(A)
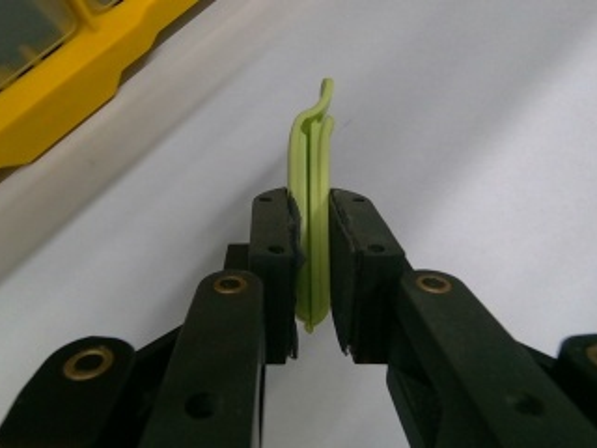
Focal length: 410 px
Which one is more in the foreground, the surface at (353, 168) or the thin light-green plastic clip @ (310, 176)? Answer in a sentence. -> Measured from the camera, the closer of the surface at (353, 168) and the thin light-green plastic clip @ (310, 176) is the thin light-green plastic clip @ (310, 176).
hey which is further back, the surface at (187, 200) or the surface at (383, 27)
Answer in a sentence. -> For the surface at (187, 200) versus the surface at (383, 27), the deeper object is the surface at (383, 27).
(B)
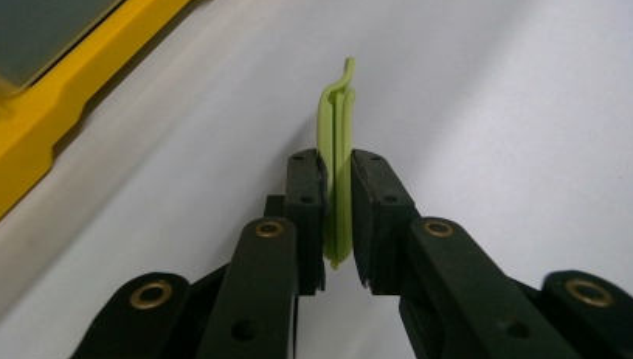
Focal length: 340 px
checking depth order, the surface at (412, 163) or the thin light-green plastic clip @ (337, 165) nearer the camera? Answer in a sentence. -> Between the surface at (412, 163) and the thin light-green plastic clip @ (337, 165), the one that comes first in depth is the thin light-green plastic clip @ (337, 165).
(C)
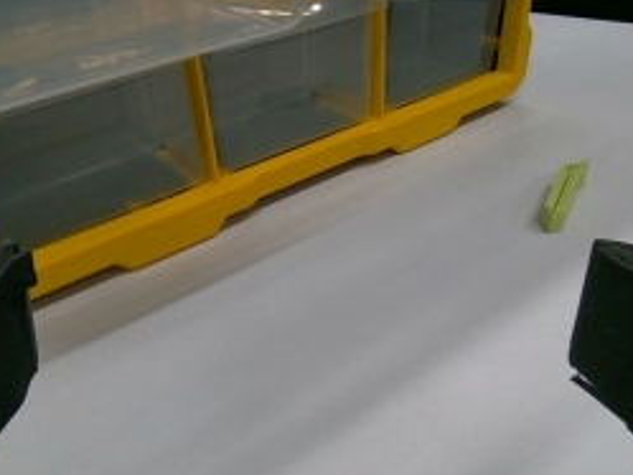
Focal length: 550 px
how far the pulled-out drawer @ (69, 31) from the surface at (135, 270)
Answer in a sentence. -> Taking depth into account, the pulled-out drawer @ (69, 31) and the surface at (135, 270) are 11.7 centimetres apart.
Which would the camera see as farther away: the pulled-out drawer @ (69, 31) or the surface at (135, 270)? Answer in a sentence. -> Looking at the pulled-out drawer @ (69, 31) and the surface at (135, 270), the one further back is the surface at (135, 270).
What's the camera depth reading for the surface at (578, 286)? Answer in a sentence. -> The distance between the camera and the surface at (578, 286) comes out to 25.0 centimetres.
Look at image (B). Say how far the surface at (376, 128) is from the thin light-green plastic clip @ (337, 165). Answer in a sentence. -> The segment joining the surface at (376, 128) and the thin light-green plastic clip @ (337, 165) has a length of 6.5 centimetres.
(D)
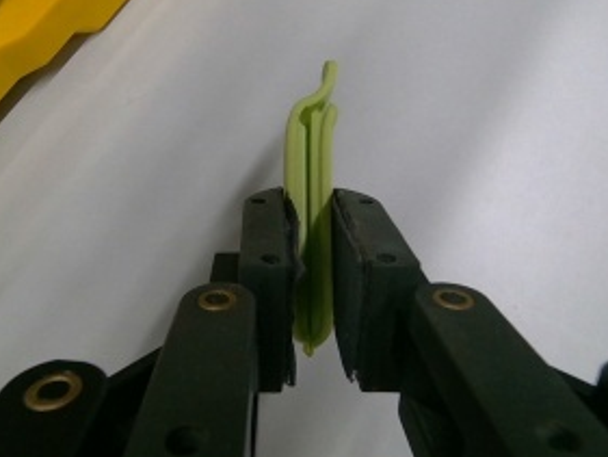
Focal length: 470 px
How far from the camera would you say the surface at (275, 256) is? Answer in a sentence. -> Along the camera's viewing axis, the surface at (275, 256) is 8.2 centimetres out.
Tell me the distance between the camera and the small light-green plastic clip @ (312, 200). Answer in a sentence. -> The small light-green plastic clip @ (312, 200) has a depth from the camera of 9.8 centimetres.
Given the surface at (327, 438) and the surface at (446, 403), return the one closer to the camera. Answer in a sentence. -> For the surface at (327, 438) versus the surface at (446, 403), closer to the camera is the surface at (446, 403).
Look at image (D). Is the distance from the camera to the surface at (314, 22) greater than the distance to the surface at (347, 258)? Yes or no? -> yes
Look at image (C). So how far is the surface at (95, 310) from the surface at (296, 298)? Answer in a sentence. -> The straight-line distance between the surface at (95, 310) and the surface at (296, 298) is 9.4 centimetres.
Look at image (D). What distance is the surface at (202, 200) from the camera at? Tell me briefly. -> The depth of the surface at (202, 200) is 15.0 centimetres.
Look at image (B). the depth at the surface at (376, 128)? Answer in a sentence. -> The surface at (376, 128) appears at a camera distance of 15.6 centimetres.
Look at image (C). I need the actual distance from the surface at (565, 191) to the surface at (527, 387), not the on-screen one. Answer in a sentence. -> The surface at (565, 191) and the surface at (527, 387) are 13.5 centimetres apart.
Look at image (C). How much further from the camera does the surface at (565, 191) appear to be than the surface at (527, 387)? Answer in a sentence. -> The difference in camera distance, the surface at (565, 191) minus the surface at (527, 387), is 9.7 centimetres.
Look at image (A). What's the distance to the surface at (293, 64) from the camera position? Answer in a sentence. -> The surface at (293, 64) appears at a camera distance of 18.7 centimetres.
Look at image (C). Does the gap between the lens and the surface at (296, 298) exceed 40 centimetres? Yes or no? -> no
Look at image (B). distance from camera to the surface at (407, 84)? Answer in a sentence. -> The surface at (407, 84) has a depth from the camera of 16.2 centimetres.
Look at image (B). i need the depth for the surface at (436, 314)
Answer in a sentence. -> As far as I can tell, the surface at (436, 314) is 6.6 centimetres from the camera.
